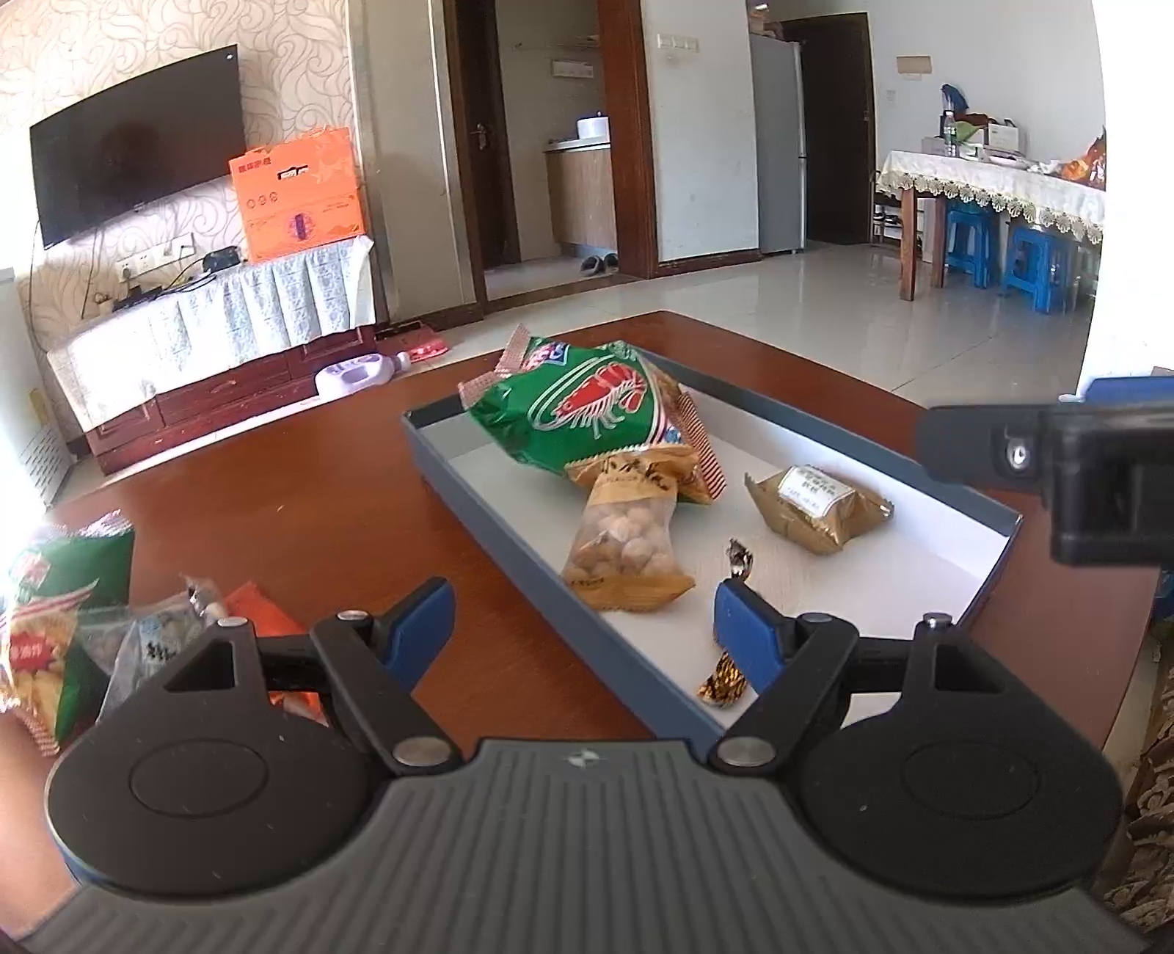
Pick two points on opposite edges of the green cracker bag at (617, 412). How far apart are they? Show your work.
True size ≈ 12.8 cm
Opposite edges: (469, 381), (706, 431)
Size in the image = √((706 - 469)² + (431 - 381)²) = 242 px
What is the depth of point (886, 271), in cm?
283.0
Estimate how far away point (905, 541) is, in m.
0.239
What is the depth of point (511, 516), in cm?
29.0
